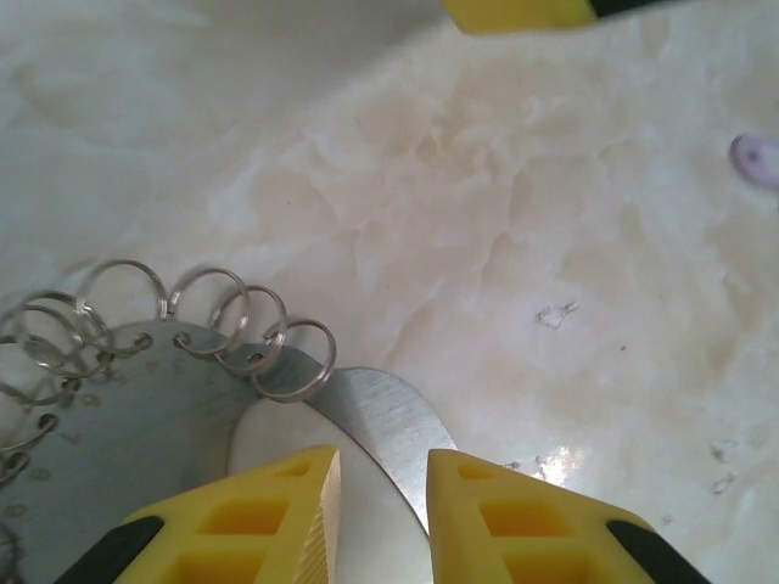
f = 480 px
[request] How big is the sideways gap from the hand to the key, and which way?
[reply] 14.9 centimeters to the right, more or less.
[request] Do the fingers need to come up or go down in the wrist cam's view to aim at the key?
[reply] Head up to aim at the key.
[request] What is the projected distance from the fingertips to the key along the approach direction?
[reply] 12.7 centimeters or so.
